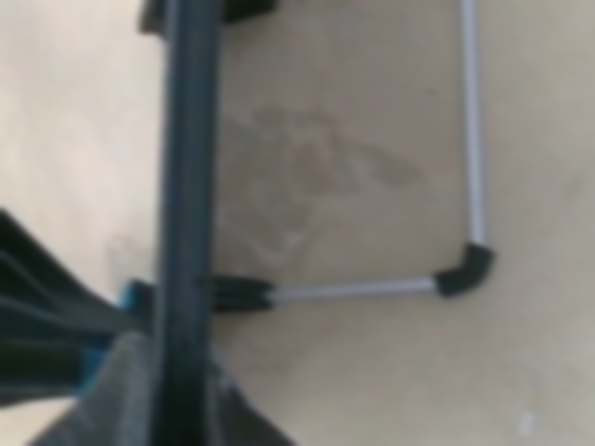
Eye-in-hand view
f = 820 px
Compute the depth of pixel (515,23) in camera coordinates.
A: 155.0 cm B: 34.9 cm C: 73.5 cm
B
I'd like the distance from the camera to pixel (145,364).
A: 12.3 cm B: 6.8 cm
A
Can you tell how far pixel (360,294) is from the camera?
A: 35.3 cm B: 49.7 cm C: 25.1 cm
A
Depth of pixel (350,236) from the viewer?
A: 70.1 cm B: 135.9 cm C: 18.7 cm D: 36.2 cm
D
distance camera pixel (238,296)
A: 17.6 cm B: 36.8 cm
B
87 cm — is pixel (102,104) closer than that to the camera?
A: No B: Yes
B
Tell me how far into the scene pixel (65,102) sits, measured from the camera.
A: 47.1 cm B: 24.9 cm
A
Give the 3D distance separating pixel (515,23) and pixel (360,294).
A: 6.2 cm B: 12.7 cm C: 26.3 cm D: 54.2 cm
B
